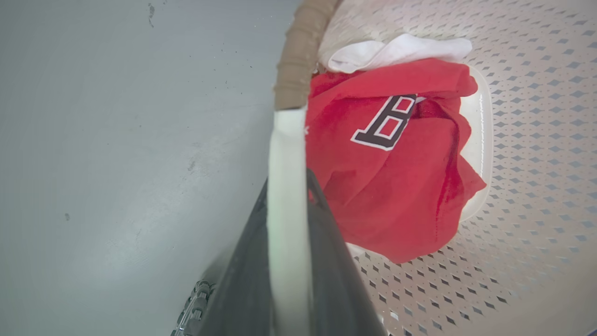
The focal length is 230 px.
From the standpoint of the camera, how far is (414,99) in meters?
0.201

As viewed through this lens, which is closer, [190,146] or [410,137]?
[410,137]

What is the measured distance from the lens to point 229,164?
0.450 metres

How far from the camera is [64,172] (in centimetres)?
39.6

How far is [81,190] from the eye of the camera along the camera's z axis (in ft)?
1.320

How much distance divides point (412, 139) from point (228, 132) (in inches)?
13.36

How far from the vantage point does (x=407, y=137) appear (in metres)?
0.207

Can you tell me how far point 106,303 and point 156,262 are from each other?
11.6cm

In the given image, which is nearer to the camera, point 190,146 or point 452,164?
point 452,164

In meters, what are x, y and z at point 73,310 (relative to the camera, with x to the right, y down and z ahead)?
(-0.412, 0.275, 0.390)

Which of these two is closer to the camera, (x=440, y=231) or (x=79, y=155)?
(x=440, y=231)

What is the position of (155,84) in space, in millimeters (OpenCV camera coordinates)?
(-261, -142, 413)

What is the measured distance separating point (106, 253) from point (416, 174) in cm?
53.3

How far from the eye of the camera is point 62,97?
387 millimetres

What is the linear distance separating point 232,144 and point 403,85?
337 mm

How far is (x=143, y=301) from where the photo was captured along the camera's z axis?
419mm

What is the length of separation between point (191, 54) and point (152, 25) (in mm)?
83

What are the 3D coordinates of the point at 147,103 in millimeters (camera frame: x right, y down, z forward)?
(-275, -106, 413)

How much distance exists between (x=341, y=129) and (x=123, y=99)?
42.3 centimetres

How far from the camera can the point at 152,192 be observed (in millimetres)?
424

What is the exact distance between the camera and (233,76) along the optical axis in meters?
0.439
